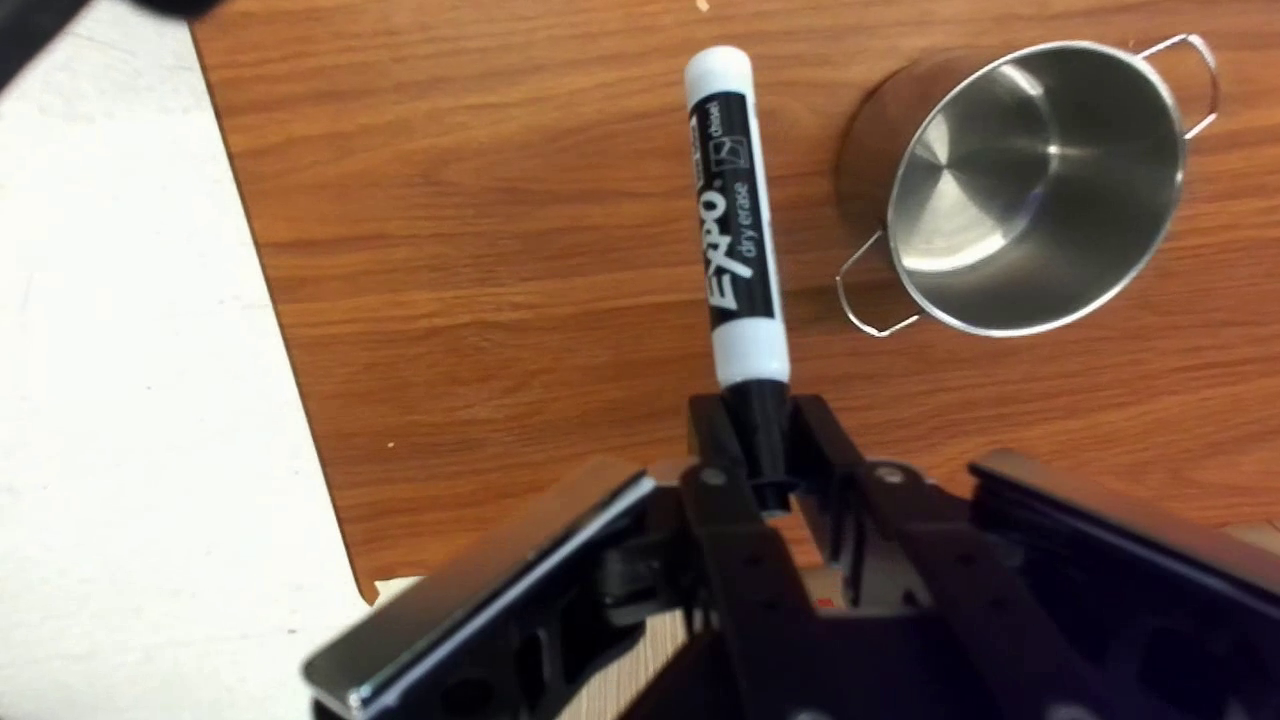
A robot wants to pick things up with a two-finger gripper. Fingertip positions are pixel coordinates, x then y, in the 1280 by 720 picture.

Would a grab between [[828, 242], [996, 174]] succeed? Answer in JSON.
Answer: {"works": true}

